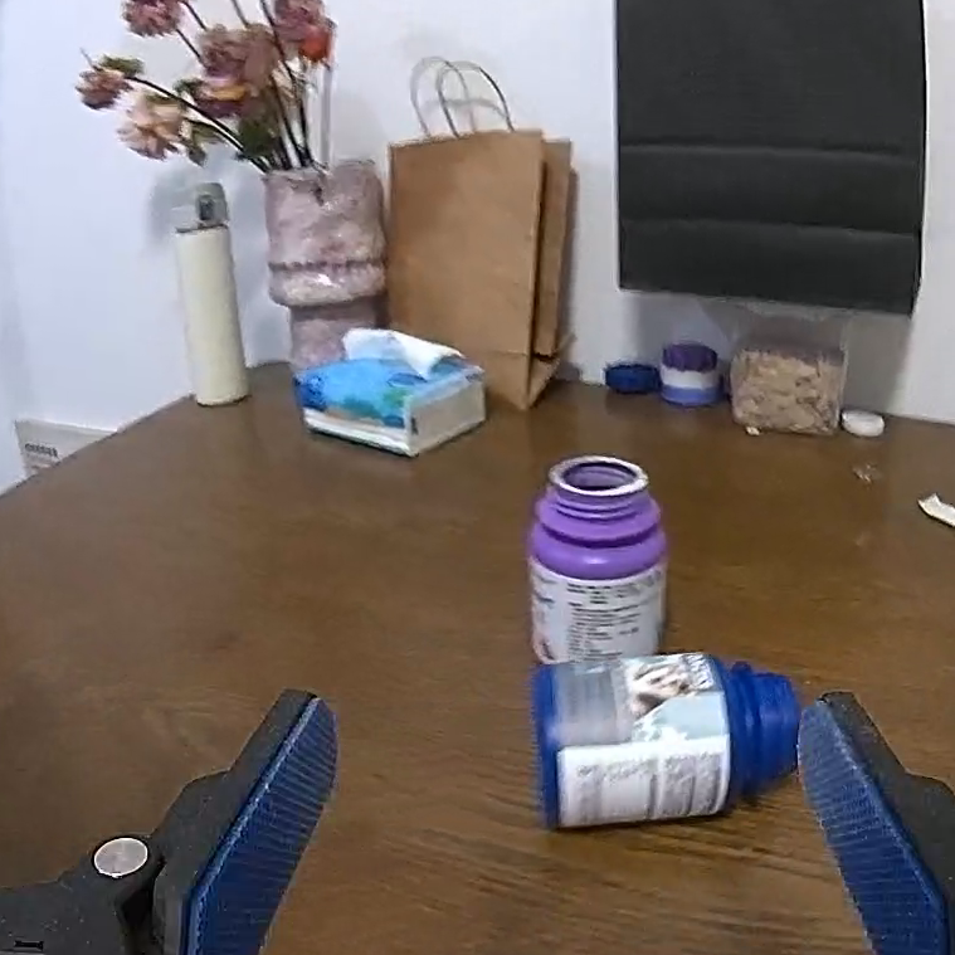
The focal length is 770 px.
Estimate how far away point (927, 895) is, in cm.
6.7
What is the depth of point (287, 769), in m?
0.092
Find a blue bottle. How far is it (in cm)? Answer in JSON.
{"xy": [659, 736], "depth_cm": 25.7}
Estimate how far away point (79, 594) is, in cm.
43.0
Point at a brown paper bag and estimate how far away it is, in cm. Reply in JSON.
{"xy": [478, 203], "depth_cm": 70.3}
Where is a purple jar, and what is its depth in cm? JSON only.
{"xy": [597, 526], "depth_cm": 33.0}
